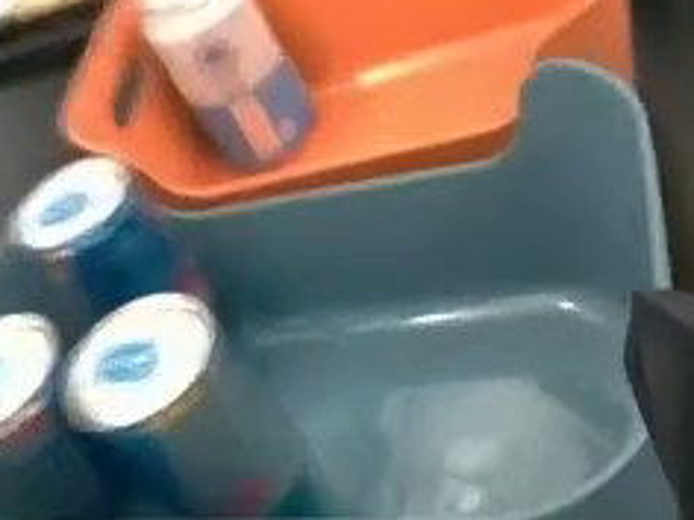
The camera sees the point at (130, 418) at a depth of 30 centimetres.
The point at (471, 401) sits 42 centimetres from the camera.
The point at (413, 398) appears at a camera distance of 43 centimetres.
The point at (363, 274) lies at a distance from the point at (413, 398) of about 6 centimetres.
